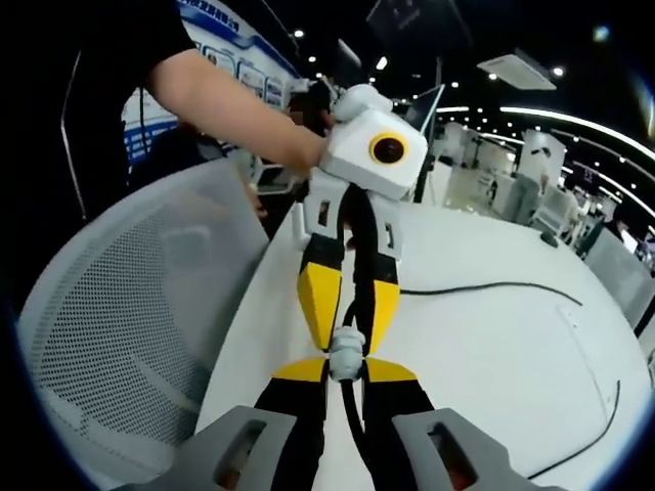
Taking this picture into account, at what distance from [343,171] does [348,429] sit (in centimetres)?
21.1

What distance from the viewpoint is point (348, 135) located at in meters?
0.135

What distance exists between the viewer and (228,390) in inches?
6.00

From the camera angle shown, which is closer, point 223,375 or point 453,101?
point 223,375

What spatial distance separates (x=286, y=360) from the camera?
0.192 m

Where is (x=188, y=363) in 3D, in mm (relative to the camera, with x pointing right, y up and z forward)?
(-153, -114, 166)

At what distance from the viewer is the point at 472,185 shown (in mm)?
3975

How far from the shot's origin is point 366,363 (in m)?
0.101

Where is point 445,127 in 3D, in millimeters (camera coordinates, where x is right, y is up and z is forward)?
(2873, 3313, 4434)

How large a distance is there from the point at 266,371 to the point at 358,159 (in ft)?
0.663

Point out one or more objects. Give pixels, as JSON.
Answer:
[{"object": "thin black cable", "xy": [353, 410]}]

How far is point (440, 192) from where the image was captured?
1.832 meters

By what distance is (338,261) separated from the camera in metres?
0.131

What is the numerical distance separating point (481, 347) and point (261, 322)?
0.887 feet

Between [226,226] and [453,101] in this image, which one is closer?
[226,226]

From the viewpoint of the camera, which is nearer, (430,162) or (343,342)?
(343,342)

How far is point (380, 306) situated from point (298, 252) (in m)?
0.244

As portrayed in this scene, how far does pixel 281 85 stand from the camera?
2.922m
